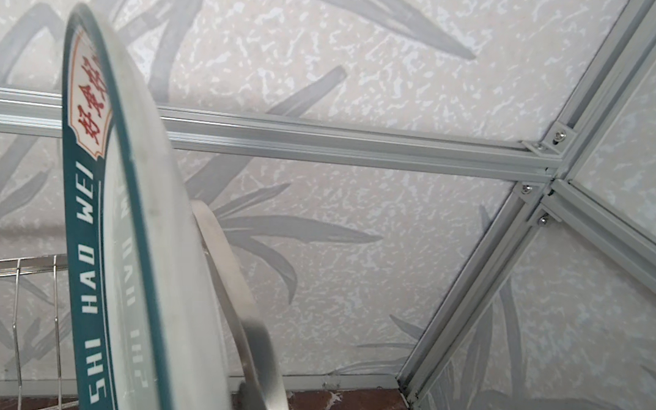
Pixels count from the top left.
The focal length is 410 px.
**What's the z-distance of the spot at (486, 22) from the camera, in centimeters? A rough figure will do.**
44

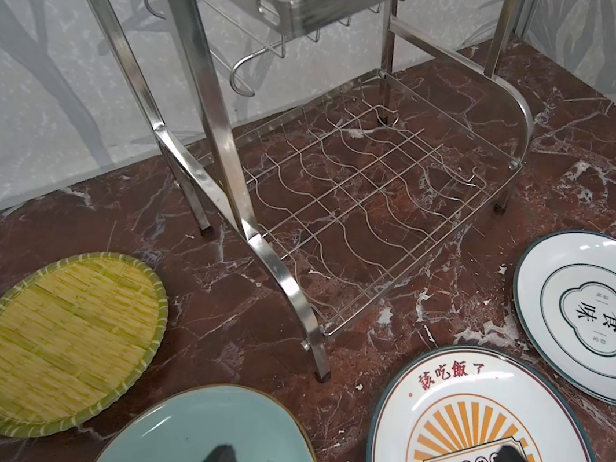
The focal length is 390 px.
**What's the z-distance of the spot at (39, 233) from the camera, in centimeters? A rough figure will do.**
53

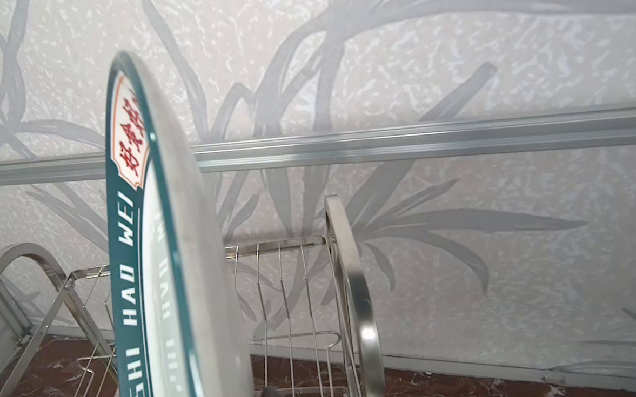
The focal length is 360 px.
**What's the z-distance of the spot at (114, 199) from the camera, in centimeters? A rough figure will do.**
18

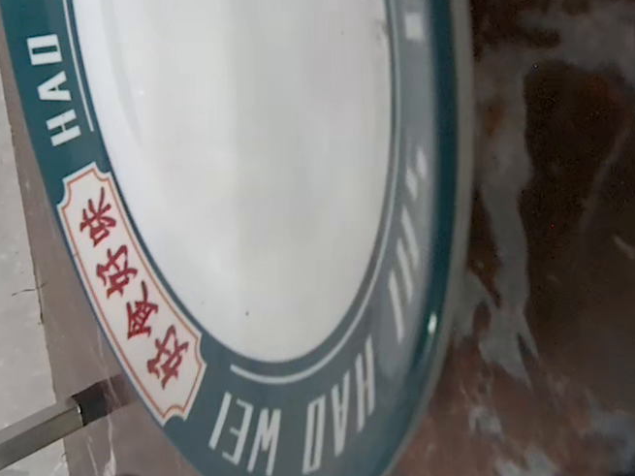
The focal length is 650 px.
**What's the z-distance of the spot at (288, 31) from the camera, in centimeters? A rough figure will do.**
12

